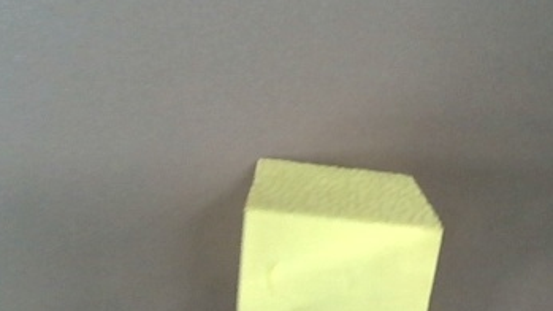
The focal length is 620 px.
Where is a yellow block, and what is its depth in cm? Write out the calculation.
Location: (335, 281)
Endpoints: (238, 271), (432, 293)
Size in the image = √((432 - 238)² + (293 - 271)²) = 195 px
Real size ≈ 5.9 cm
Distance from the camera = focal length · real size / size in the image = 620 · 5.9 / 195 = 18.8 cm
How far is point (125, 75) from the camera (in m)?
0.22
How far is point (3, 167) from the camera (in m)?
0.23
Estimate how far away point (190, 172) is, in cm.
23.0
